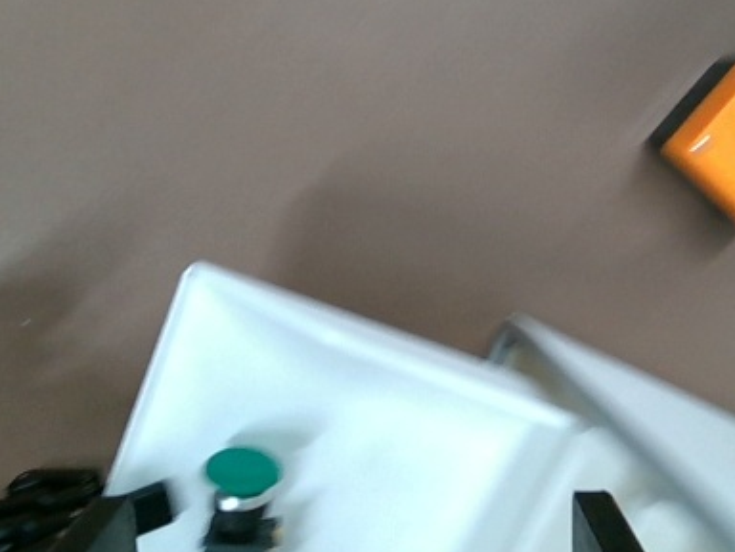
> Before I do anything, I need to know how wide the green button at (242, 472) is.
2.4 centimetres or so.
> distance camera the green button at (242, 472)
About 37.0 centimetres.
> Sanity check: how long is the green button at (242, 472) really?
It comes to about 3.7 centimetres.
